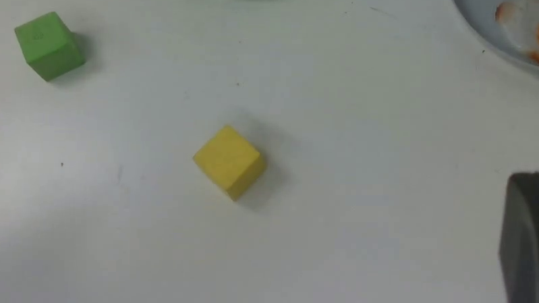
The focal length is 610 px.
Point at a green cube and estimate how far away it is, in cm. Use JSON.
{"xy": [49, 45], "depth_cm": 47.6}
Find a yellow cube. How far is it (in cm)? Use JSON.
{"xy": [230, 161], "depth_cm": 42.8}
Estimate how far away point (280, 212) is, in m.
0.447
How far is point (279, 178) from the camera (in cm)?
45.8
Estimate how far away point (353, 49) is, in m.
0.500
